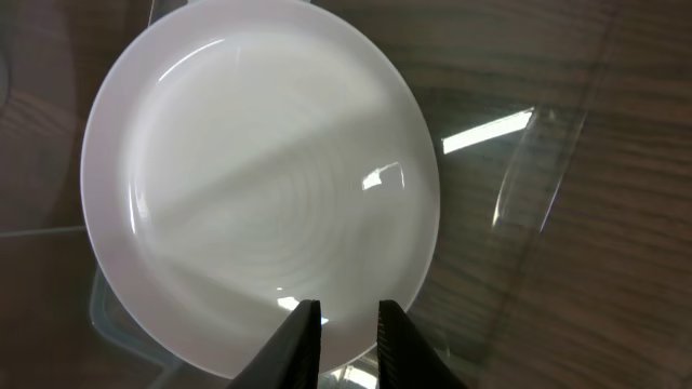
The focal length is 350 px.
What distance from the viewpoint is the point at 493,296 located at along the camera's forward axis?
0.181 metres

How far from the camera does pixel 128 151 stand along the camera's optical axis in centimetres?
19.8

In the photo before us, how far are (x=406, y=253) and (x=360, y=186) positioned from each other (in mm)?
41

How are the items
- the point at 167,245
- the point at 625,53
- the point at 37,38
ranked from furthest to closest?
1. the point at 37,38
2. the point at 167,245
3. the point at 625,53

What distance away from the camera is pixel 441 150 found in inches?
7.08

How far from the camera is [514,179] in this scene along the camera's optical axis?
6.85 inches

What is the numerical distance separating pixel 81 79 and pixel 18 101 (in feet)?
0.180

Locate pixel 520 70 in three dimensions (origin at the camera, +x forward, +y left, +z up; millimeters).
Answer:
(169, -86, 59)

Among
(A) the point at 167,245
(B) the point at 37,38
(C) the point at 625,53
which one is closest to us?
(C) the point at 625,53

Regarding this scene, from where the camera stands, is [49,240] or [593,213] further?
[49,240]

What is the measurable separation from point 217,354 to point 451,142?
0.554ft

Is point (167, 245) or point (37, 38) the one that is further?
point (37, 38)

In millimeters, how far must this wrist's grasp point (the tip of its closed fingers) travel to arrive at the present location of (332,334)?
97

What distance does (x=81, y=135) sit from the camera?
0.754ft

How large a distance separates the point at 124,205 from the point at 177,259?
0.044 meters

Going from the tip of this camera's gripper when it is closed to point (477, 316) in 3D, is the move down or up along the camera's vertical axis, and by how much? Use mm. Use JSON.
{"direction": "down", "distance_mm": 30}

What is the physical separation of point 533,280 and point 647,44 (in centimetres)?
12.0

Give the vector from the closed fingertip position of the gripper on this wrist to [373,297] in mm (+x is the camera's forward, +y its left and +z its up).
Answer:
(86, -16, -19)

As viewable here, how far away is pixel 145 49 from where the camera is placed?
0.175 meters

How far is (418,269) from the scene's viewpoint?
0.565ft

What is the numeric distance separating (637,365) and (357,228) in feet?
0.495

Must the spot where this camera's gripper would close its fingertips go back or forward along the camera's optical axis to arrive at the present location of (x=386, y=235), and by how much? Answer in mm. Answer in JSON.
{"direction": "forward", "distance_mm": 83}

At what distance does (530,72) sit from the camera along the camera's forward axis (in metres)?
0.168

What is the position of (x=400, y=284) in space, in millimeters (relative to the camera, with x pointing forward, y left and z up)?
(176, -29, -46)

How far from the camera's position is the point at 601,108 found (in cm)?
16.3

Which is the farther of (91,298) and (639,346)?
(91,298)

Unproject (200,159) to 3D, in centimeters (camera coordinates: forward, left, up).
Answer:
(19.7, 8.0, 1.9)
